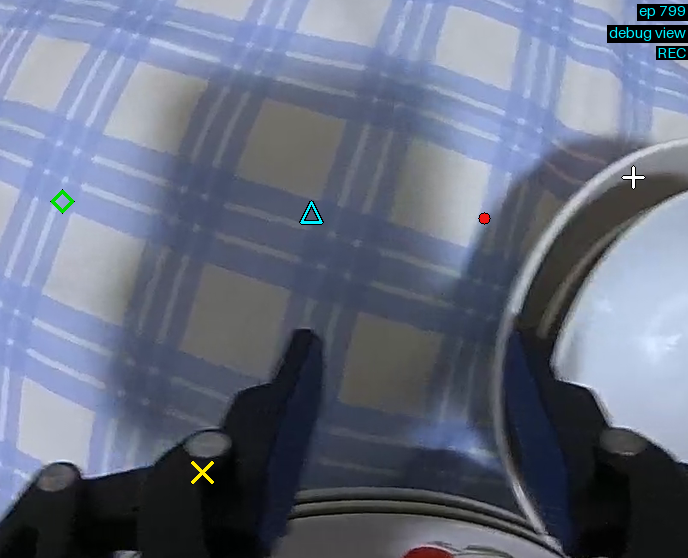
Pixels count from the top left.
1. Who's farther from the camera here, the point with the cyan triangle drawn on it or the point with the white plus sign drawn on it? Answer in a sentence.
I think the point with the cyan triangle drawn on it.
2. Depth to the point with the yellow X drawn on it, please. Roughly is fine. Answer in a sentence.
It's roughly 3 inches from the lens.
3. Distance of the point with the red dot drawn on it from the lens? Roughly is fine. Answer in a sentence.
It's 6 inches away.
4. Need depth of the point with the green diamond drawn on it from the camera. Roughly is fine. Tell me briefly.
Somewhere near 6 inches.
